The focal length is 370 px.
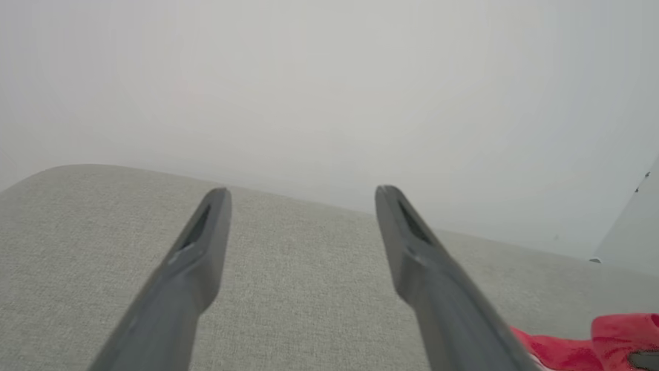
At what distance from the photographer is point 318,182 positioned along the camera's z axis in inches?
25.81

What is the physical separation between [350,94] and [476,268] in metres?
0.316

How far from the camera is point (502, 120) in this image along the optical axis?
63.2cm

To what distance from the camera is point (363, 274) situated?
363 millimetres

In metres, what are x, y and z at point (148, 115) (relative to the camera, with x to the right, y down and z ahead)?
(-0.296, -0.113, 0.567)

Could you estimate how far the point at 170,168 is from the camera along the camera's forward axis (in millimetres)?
615

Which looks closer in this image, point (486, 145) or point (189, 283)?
point (189, 283)

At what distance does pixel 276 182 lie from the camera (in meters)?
0.647

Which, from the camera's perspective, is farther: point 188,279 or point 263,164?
point 263,164

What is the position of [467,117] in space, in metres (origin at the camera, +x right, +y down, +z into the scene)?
(0.234, -0.116, 0.622)

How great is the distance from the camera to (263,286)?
31.9cm

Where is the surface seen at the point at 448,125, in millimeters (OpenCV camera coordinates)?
(204, -104, 626)

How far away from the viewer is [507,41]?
1.844ft

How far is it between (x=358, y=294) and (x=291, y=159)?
336mm

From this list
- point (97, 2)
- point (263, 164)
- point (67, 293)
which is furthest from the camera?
point (263, 164)

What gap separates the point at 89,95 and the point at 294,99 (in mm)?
329

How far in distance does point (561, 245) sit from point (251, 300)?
0.729 meters

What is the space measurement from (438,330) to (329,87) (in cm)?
53.6

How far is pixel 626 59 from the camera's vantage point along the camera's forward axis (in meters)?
0.598

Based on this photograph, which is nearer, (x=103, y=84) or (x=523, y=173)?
(x=103, y=84)

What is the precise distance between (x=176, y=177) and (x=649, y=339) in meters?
0.475

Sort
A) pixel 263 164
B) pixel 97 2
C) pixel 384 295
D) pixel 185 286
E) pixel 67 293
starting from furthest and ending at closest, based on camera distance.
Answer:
pixel 263 164 > pixel 97 2 > pixel 384 295 > pixel 67 293 > pixel 185 286

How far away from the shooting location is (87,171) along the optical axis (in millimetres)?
440
